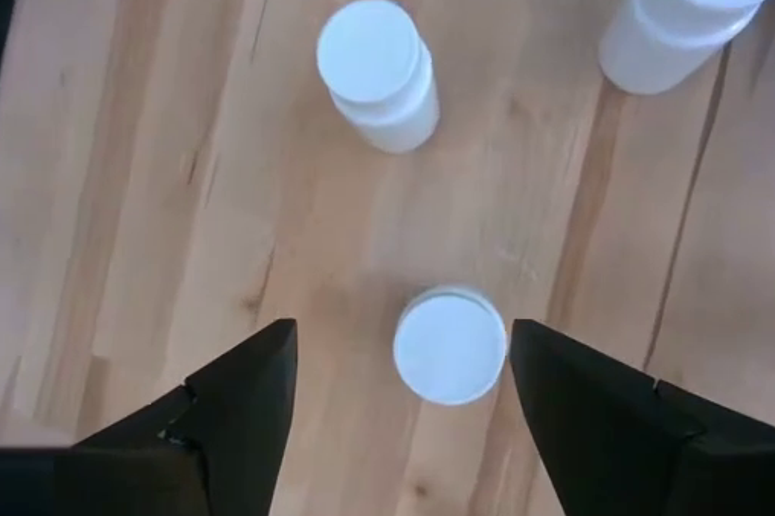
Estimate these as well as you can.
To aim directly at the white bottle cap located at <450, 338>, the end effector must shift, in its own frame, down.
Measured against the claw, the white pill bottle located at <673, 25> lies right.
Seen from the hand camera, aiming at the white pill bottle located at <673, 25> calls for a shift up.
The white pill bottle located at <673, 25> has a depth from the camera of 0.159 metres.
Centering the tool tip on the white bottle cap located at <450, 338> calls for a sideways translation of 0.016 metres right.
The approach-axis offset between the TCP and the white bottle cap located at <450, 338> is 0.044 metres.
